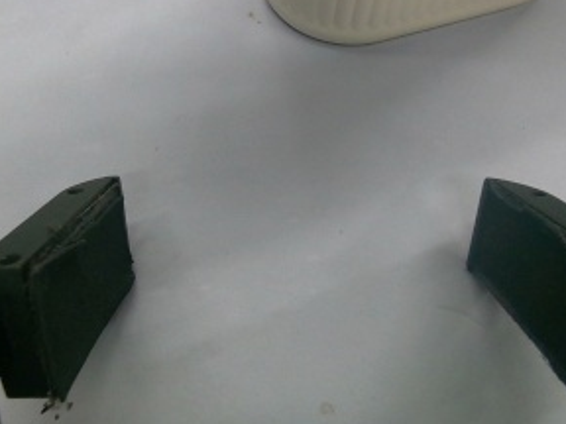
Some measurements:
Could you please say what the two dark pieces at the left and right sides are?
They appear to be the fingers of the gripper.
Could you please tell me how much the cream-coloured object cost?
I'm sorry, but the photo doesn't show what it cost.
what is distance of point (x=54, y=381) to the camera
approx. 6.3 cm
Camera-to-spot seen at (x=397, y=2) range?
approx. 11.9 cm
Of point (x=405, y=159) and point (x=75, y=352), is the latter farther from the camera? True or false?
false
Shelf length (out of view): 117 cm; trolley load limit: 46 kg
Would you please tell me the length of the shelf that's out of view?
The shelf is given as 117 cm long.
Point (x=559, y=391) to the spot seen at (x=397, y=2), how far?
approx. 10.4 cm
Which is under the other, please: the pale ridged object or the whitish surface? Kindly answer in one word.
Surface
